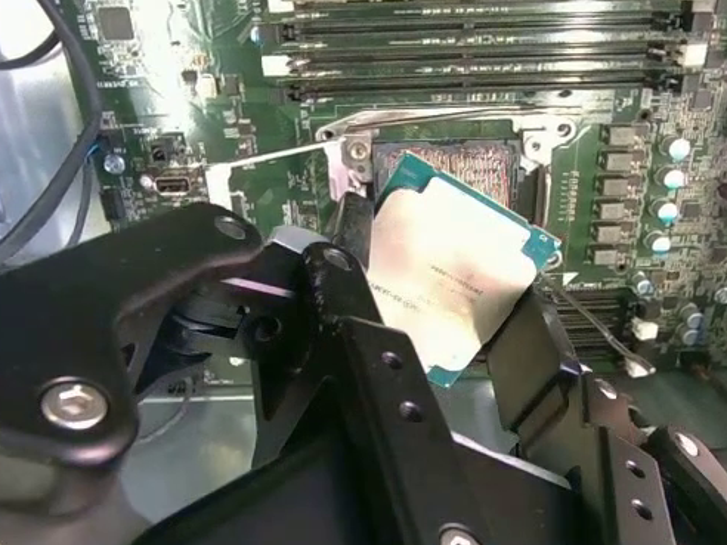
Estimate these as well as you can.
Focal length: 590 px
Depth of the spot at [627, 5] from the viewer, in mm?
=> 212
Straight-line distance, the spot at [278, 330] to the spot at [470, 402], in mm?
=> 180
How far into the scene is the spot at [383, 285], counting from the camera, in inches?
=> 5.7
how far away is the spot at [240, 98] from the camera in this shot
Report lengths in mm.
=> 236
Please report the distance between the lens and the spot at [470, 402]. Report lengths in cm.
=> 27.3
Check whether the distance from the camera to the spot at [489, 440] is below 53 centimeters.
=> yes
